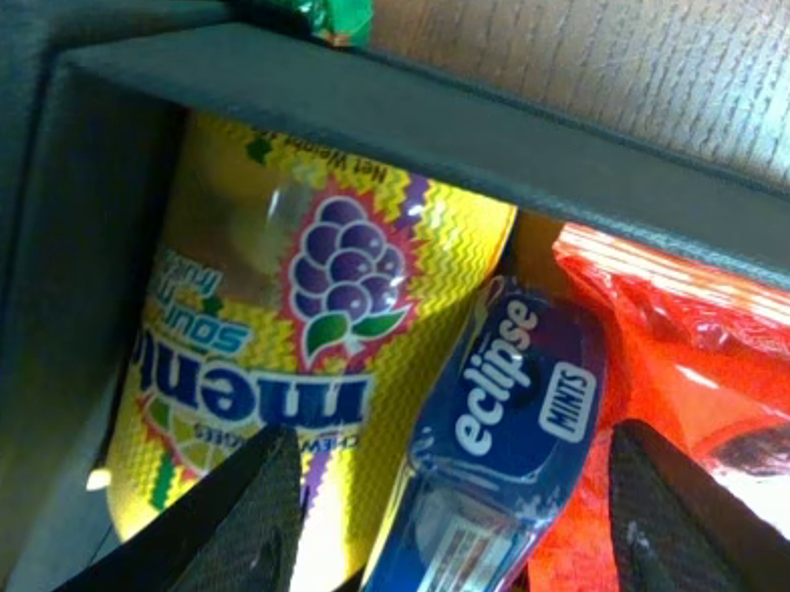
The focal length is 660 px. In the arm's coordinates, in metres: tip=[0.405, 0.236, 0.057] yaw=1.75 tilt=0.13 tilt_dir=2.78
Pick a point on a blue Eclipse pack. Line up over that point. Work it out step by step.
Blue Eclipse pack: pixel (504, 427)
Where the gripper would land: (446, 472)
Error right in the image: about 0.008 m
Error up in the image: about 0.010 m
Image right, in the arm's axes = (cos(yaw), sin(yaw)) = (cos(1.75), sin(1.75)) = (-0.178, 0.984)
Image up, in the arm's axes = (-sin(yaw), cos(yaw)) = (-0.984, -0.178)
Move = error right * image right + error up * image up = 0.008 * (-0.178, 0.984) + 0.010 * (-0.984, -0.178) = (-0.011, 0.006) m
New position = tip + move = (0.405, 0.236) + (-0.011, 0.006) = (0.394, 0.242) m
Distance to move = sqrt((-0.011)^2 + 0.006^2) = 0.013 m
Lined up already (within 0.02 m)? 0.013 < 0.02, so yes
